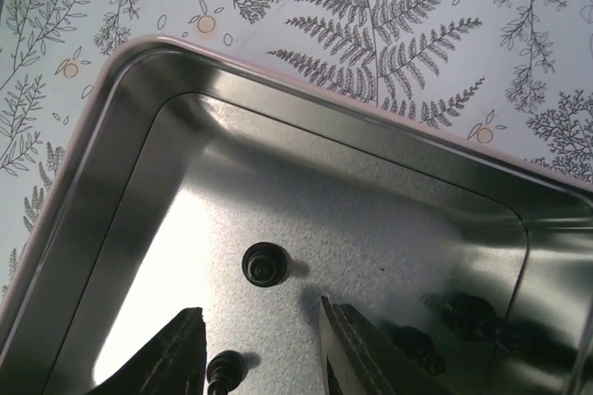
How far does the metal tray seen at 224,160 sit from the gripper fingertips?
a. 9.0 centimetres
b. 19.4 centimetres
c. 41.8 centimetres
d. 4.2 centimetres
a.
